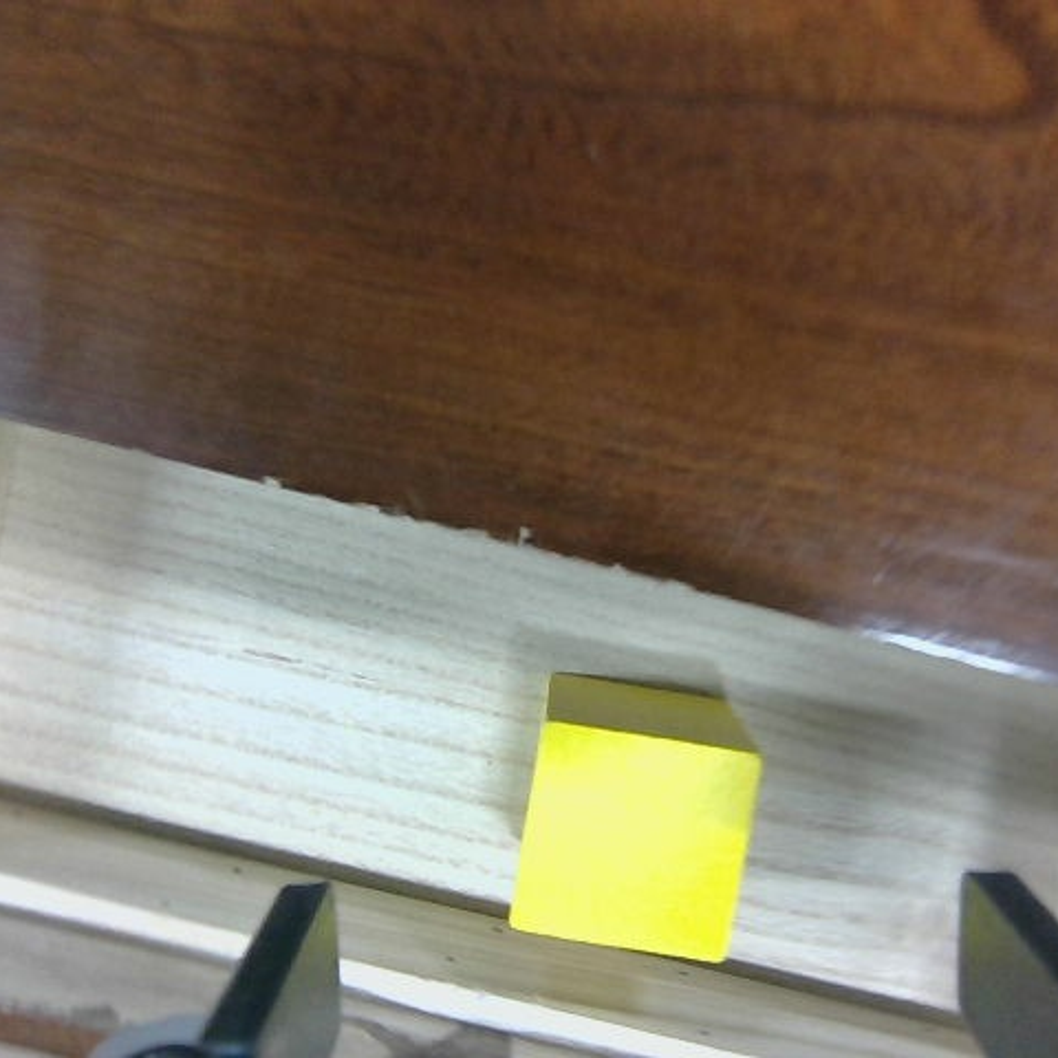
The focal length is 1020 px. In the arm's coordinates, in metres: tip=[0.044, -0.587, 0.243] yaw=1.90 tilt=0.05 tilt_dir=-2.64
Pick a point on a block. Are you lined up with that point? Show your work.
Block: at (640, 805)
Where the gripper would land: (618, 761)
Error right in the picture: about 0.005 m
Error up in the picture: about -0.010 m
Picture right, in the arm's axes = (cos(yaw), sin(yaw)) = (cos(1.90), sin(1.90)) = (-0.323, 0.946)
Picture up, in the arm's axes = (-sin(yaw), cos(yaw)) = (-0.946, -0.323)
Move = error right * picture right + error up * picture up = 0.005 * (-0.323, 0.946) + (-0.010) * (-0.946, -0.323) = (0.008, 0.008) m
Goal = tip + move = (0.044, -0.587) + (0.008, 0.008) = (0.052, -0.579) m
Length of the move = sqrt(0.008^2 + 0.008^2) = 0.011 m
Lined up (within 0.02 m)? 0.011 < 0.02, so yes
